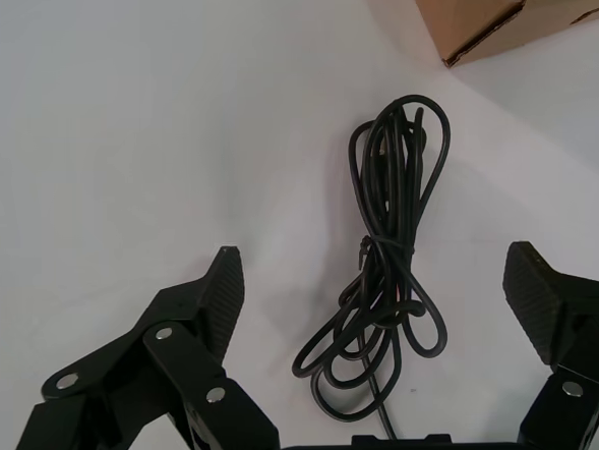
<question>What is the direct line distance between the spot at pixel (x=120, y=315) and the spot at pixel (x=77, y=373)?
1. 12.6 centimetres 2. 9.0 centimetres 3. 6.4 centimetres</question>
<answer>3.</answer>
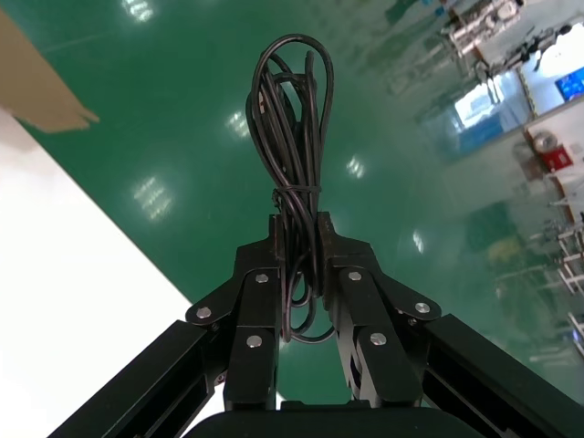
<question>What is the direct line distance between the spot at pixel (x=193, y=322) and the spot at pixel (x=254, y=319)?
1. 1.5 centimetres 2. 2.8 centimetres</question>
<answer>1.</answer>
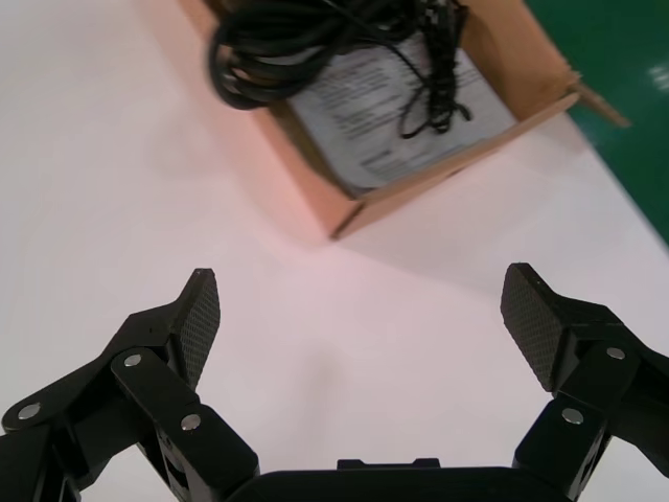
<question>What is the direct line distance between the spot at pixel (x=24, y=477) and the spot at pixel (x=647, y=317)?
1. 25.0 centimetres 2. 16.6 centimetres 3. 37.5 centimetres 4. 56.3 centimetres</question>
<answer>3.</answer>
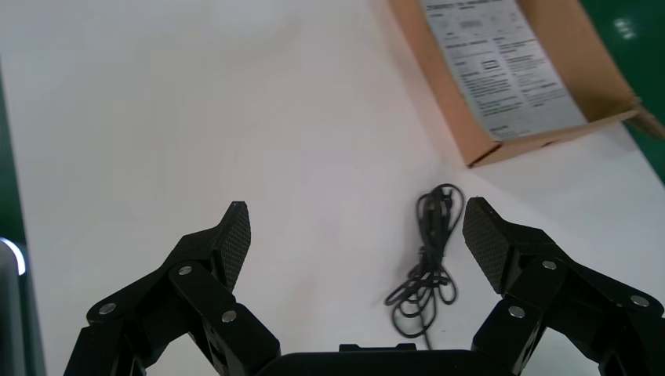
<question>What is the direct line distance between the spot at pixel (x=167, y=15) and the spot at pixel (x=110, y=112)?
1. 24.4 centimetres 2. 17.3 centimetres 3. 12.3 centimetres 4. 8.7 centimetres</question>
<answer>3.</answer>
